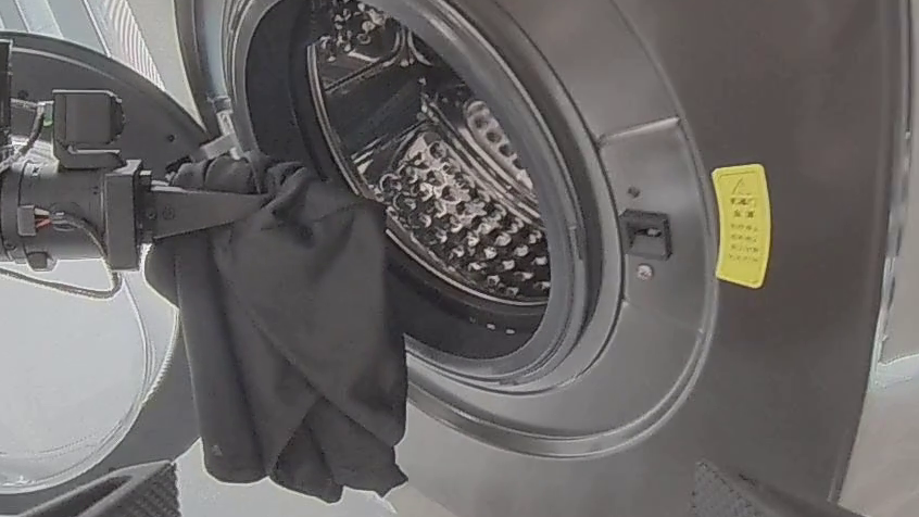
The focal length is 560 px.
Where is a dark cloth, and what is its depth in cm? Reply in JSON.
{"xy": [293, 338], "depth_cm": 32.6}
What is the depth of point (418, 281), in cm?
50.8
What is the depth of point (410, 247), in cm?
54.1
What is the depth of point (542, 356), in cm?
33.4
